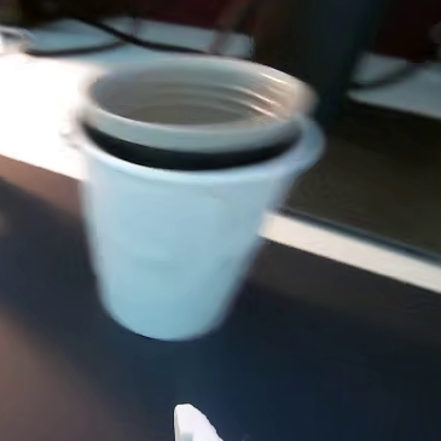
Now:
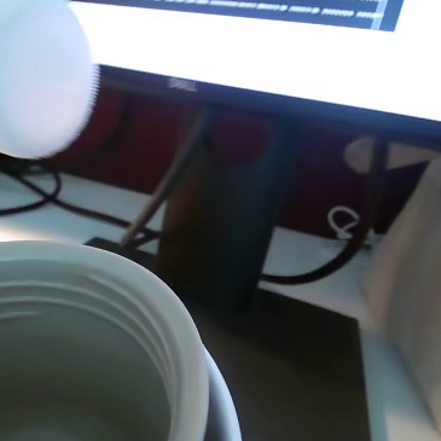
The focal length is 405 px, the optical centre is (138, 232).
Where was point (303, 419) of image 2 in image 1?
[392, 191]
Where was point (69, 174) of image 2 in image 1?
[145, 18]
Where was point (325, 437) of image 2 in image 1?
[412, 203]
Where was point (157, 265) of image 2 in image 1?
hidden
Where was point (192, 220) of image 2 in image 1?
[286, 18]
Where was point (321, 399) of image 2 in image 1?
[411, 178]
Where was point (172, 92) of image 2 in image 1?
out of view
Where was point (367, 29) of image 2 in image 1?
out of view
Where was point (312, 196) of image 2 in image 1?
[415, 13]
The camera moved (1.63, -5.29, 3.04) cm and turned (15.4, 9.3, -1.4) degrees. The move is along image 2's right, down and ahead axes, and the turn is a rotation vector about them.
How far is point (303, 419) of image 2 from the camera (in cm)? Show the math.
In image 1: (392, 191)
Lens distortion: small
Without the rotation = (392, 191) rotated by (-15.4, -9.3, 1.4) degrees = (310, 305)
Shift in y = 305 - 419 = -114 px
Pixels from centre = 305 - 232 = 73 px
Depth = (focal length * move down - pixels from centre * move ahead) / shift = (405 * (-5.29) - 73 * 3.04) / (-114) = (-2142.45 - 221.92) / (-114) = -2364.37 / (-114) = 20.7 cm
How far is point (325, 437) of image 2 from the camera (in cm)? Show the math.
In image 1: (412, 203)
Lens distortion: small
Without the rotation = (412, 203) rotated by (-15.4, -9.3, 1.4) degrees = (328, 316)
Shift in y = 316 - 437 = -121 px
Pixels from centre = 316 - 232 = 84 px
Depth = (focal length * move down - pixels from centre * move ahead) / shift = (405 * (-5.29) - 84 * 3.04) / (-121) = (-2142.45 - 255.36) / (-121) = -2397.81 / (-121) = 19.8 cm
